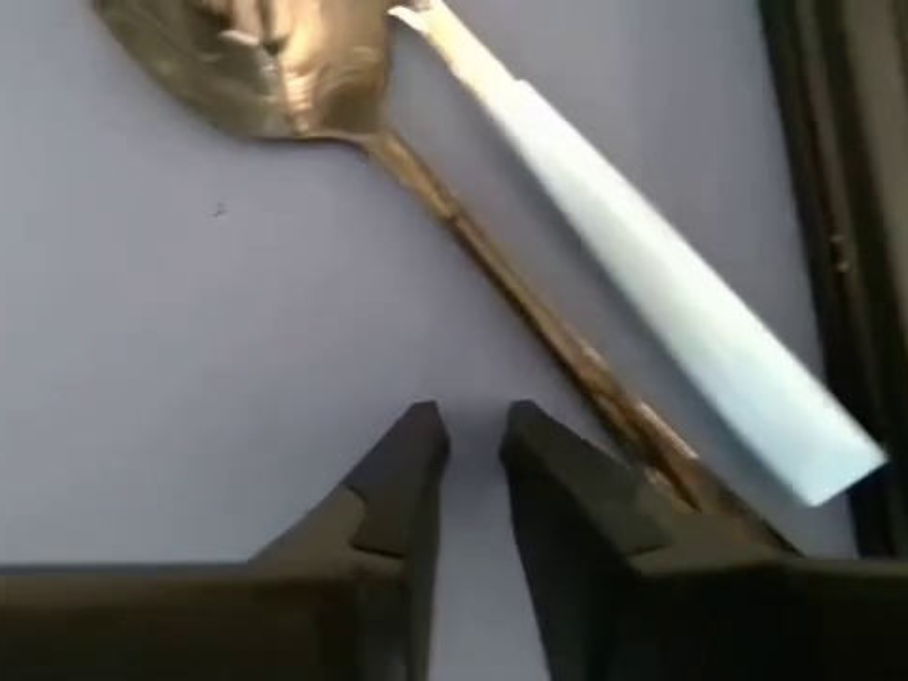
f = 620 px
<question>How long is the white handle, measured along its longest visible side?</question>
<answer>Based on the photo, the length of the white handle is estimated at 8.2 centimeters.</answer>
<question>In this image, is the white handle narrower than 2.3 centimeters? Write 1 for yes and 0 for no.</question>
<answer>1</answer>
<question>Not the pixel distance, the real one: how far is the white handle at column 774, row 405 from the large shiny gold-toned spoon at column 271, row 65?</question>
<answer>In the real scene, the white handle at column 774, row 405 and the large shiny gold-toned spoon at column 271, row 65 are separated by 9.2 centimeters, point to point.</answer>
